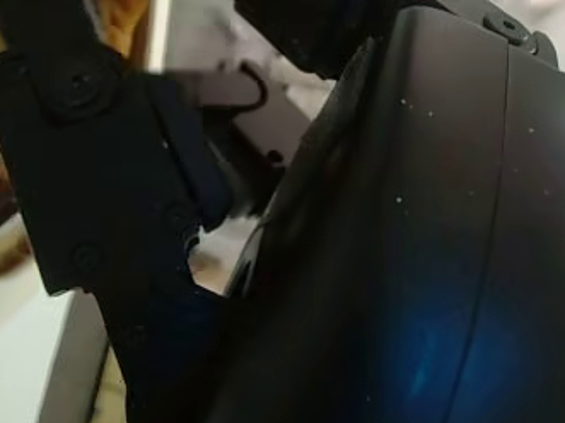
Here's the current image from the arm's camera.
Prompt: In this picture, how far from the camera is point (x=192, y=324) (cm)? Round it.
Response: 7 cm

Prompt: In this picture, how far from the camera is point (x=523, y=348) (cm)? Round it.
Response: 6 cm

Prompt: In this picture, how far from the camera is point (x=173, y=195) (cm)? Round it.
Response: 7 cm

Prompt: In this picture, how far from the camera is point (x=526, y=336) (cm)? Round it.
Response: 6 cm

